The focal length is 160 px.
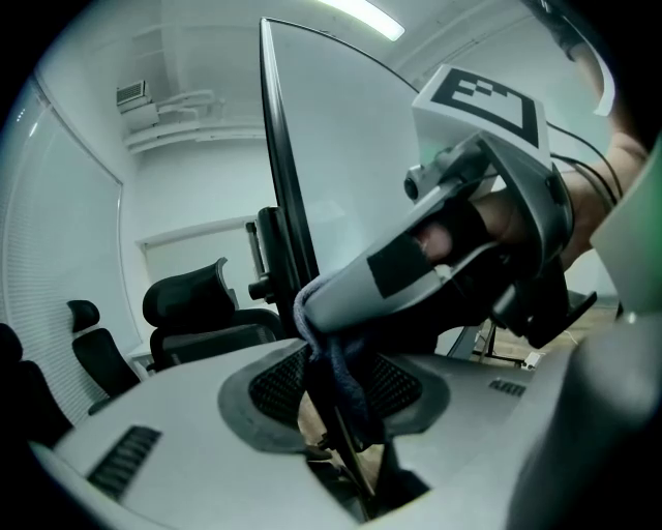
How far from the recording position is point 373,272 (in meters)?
0.071

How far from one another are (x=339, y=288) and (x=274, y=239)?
0.061 metres

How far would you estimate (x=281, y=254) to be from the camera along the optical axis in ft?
0.358

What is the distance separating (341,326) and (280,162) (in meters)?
0.134

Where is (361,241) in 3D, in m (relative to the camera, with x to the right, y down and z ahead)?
(0.030, -0.022, 0.156)

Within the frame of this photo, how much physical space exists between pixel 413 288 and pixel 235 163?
225.2 centimetres

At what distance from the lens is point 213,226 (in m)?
1.505

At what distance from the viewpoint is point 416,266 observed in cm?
6.3

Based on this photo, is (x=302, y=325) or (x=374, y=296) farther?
(x=302, y=325)

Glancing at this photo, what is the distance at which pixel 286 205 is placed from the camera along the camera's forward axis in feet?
0.384

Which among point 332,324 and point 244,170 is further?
point 244,170

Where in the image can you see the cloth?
(345, 387)

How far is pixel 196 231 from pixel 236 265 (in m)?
0.616

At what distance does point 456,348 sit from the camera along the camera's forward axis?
29.7 centimetres

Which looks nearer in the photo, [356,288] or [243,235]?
[356,288]

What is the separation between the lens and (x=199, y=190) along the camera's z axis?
1.342m

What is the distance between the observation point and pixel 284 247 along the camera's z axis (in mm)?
110

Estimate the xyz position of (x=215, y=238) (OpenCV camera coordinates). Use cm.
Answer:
(-132.3, -28.5, 153.5)
